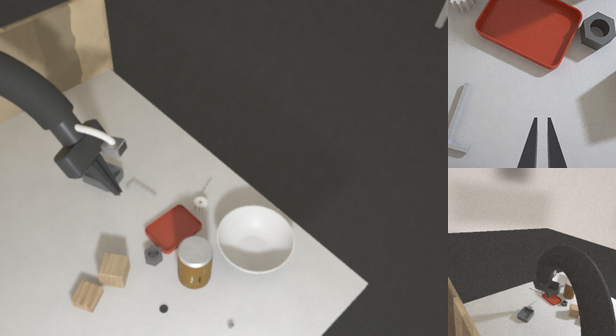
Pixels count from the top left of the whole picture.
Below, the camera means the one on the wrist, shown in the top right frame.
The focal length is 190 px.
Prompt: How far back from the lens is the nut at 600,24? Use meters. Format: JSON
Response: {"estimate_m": 0.240}

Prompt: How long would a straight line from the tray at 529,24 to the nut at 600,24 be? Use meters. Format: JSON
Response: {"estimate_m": 0.092}

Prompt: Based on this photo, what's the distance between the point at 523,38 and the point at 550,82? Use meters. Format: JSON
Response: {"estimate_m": 0.066}

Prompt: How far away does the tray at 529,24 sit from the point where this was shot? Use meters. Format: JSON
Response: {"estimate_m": 0.248}

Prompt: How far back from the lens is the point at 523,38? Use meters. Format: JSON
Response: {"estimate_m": 0.244}

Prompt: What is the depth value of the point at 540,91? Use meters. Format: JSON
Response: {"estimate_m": 0.234}

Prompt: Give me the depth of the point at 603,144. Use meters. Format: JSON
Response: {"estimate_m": 0.221}

